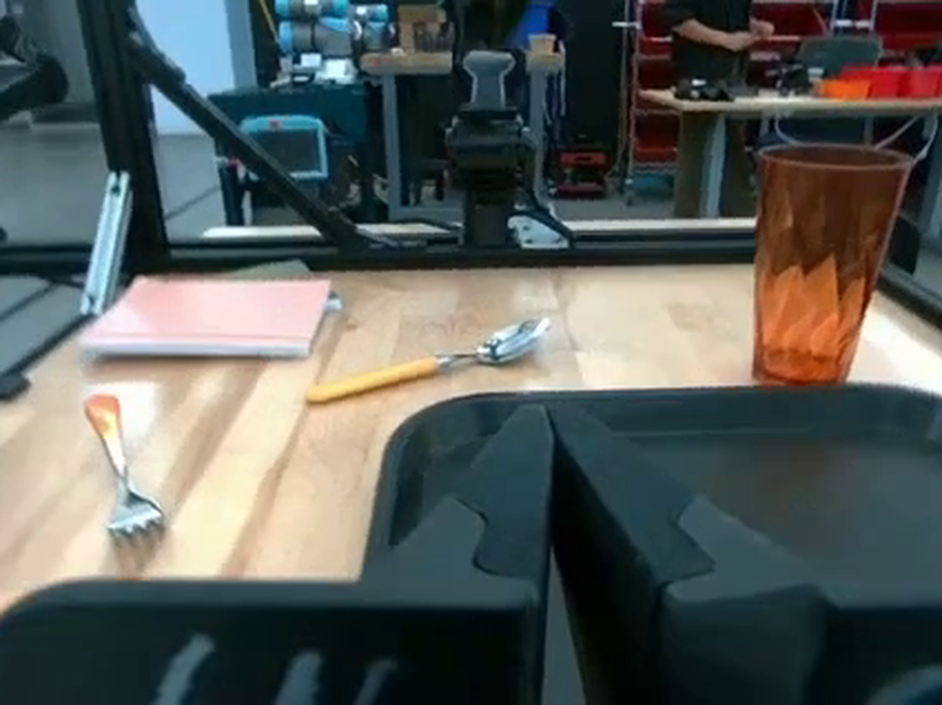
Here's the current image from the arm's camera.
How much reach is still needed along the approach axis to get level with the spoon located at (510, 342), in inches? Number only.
15.7

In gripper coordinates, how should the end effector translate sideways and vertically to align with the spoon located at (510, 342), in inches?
right 0.5, then down 6.1

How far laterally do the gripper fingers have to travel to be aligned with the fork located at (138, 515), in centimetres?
left 18.5

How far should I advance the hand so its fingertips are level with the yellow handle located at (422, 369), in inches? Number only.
14.6

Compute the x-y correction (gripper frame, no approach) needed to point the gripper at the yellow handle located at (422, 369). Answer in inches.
left 2.0, then down 6.4

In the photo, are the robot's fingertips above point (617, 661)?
Yes

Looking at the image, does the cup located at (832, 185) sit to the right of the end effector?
Yes

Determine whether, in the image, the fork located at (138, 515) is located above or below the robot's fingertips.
Below

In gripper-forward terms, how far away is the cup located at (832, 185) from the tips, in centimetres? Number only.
33.1

